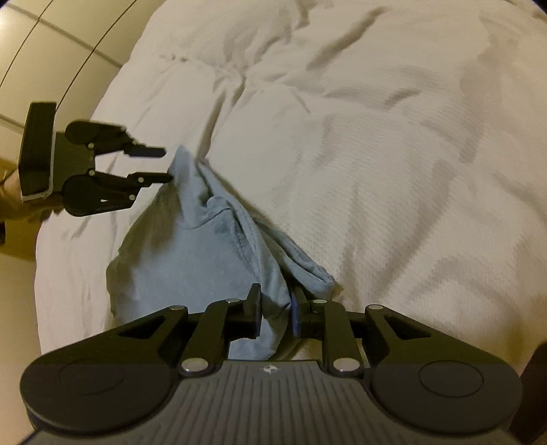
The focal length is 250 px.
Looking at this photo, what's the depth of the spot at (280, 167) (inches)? The depth is 8.7 in.
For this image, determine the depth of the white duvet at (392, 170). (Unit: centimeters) I'd estimate 16.1 cm.
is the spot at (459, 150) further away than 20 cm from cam No
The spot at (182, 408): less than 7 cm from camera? Yes
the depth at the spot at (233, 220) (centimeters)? I'd estimate 21.6 cm.
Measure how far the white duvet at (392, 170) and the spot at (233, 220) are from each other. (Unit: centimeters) Somewhere around 13.4 cm.
